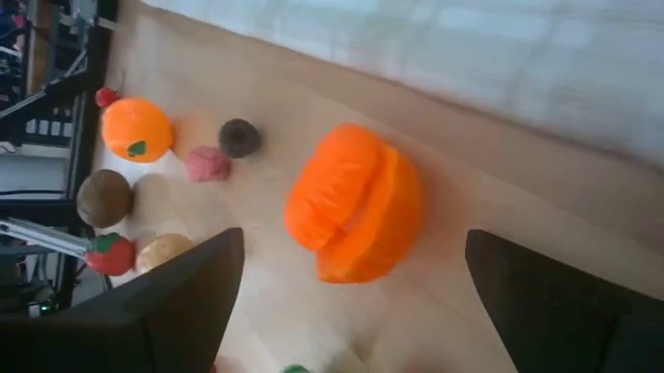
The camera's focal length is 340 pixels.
the peeled orange at pixel (354,202) aperture needed: 1.9 inches
camera depth of the peeled orange at pixel (354,202): 4.3 inches
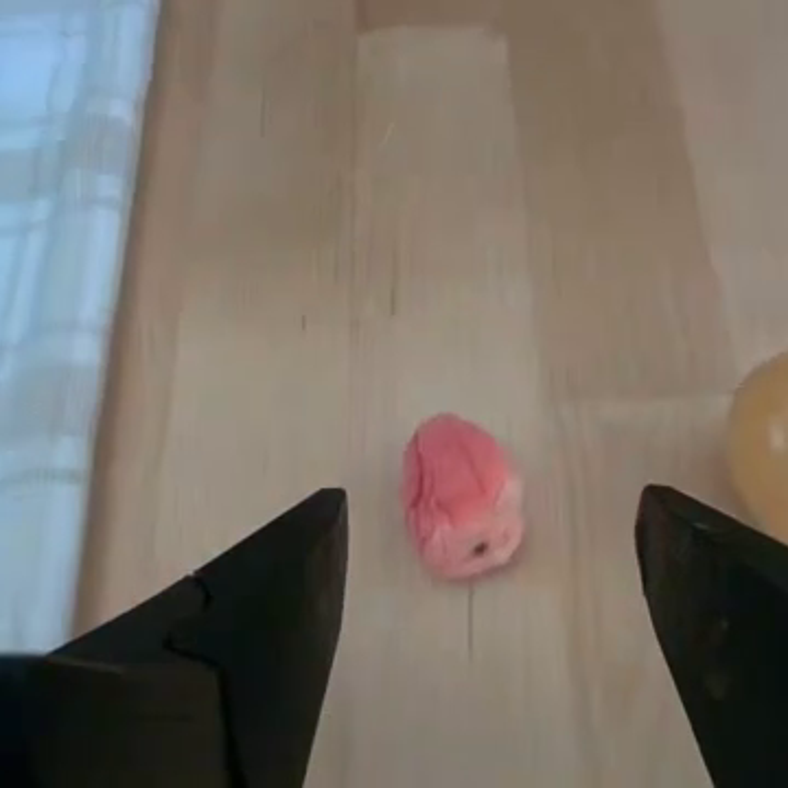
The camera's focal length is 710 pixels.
the small red strawberry at pixel (460,502) aperture needed: 1.0 inches
camera depth of the small red strawberry at pixel (460,502): 5.7 inches
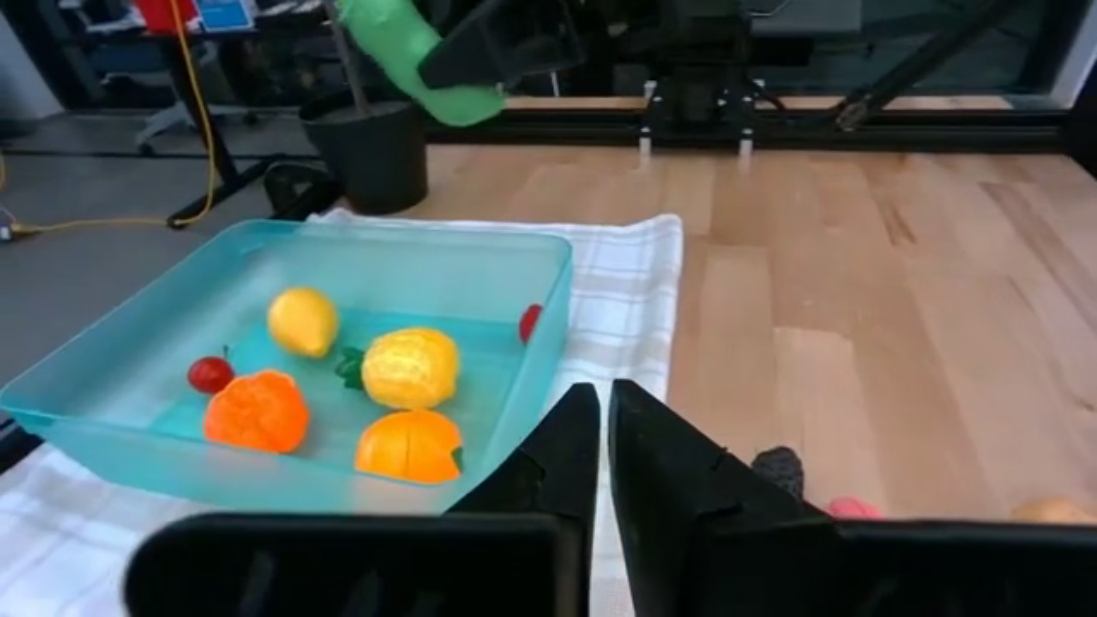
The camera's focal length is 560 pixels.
the lemon at pixel (302,321) aperture needed: 1.7 inches
camera depth of the cherry at pixel (211,372): 13.4 inches
